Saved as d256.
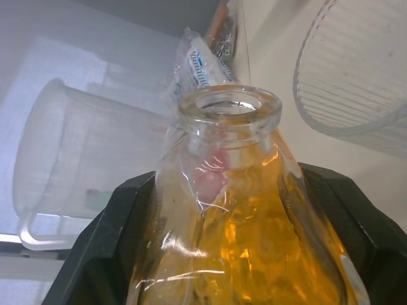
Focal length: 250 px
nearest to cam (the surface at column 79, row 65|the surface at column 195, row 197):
surface at column 195, row 197
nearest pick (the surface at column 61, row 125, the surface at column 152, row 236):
surface at column 152, row 236
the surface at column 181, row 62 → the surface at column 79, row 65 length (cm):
47
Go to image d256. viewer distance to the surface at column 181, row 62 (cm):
45
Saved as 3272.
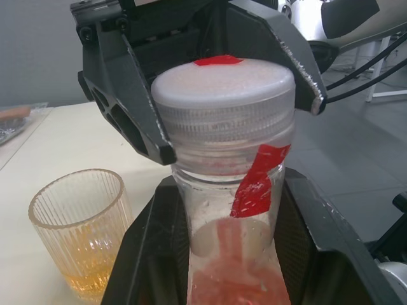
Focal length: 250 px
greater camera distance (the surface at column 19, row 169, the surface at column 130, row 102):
surface at column 19, row 169
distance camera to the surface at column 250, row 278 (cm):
8
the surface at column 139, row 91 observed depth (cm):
6
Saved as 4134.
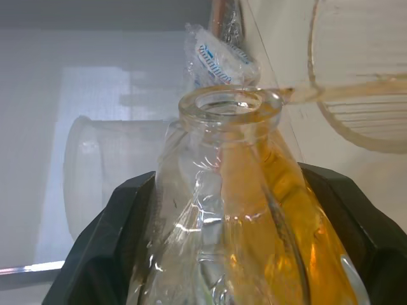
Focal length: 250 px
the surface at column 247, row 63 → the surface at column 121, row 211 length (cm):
33
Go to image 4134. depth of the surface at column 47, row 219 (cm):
51
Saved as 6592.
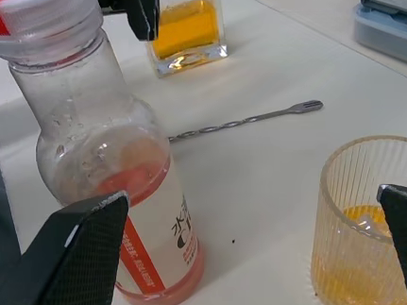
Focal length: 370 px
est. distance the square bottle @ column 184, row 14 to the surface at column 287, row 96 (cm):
14
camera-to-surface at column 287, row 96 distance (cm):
38
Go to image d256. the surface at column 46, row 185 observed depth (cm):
27
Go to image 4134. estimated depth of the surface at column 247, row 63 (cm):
36
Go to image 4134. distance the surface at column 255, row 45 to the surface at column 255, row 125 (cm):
33
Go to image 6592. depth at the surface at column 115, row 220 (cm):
9
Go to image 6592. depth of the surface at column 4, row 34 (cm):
12
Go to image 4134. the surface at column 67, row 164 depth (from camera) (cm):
28
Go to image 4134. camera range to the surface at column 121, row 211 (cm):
7
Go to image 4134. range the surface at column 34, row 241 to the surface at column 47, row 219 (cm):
5
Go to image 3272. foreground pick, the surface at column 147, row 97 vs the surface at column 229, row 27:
surface at column 147, row 97
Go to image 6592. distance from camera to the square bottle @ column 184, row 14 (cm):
41
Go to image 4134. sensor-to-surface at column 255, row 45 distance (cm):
37
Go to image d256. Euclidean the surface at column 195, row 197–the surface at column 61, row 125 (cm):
27
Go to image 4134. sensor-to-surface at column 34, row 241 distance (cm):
49
